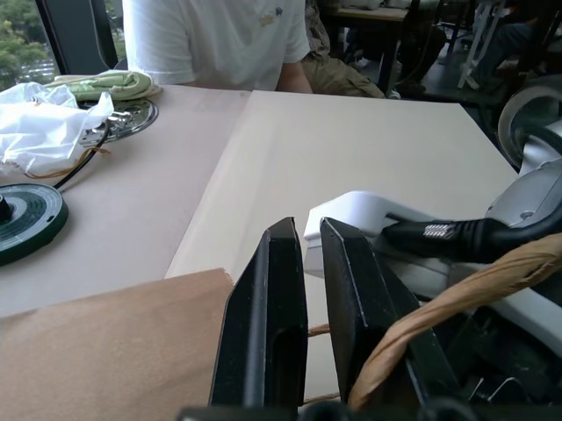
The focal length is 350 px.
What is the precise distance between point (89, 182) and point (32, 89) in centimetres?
24.7

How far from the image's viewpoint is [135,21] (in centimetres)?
66.5

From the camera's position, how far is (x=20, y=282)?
28.0 centimetres

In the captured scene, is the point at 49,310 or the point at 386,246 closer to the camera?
the point at 386,246

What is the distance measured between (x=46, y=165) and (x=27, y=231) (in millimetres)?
112

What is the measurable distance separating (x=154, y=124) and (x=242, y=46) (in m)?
0.352

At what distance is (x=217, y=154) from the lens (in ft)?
1.510

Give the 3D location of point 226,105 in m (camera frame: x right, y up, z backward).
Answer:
(-0.093, 0.187, -0.602)

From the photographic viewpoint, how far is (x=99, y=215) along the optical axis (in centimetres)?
35.4

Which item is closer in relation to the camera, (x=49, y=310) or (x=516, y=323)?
(x=516, y=323)

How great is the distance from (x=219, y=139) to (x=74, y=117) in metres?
0.183

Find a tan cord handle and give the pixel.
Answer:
[457,298]

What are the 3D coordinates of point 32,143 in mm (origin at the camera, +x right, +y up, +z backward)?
(-286, 81, -397)

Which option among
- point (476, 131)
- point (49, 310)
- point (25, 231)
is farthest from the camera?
point (476, 131)

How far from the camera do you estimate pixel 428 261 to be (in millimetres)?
129

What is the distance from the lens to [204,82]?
0.794 m

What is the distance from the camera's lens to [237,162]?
44.4 centimetres

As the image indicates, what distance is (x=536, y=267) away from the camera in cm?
5.8
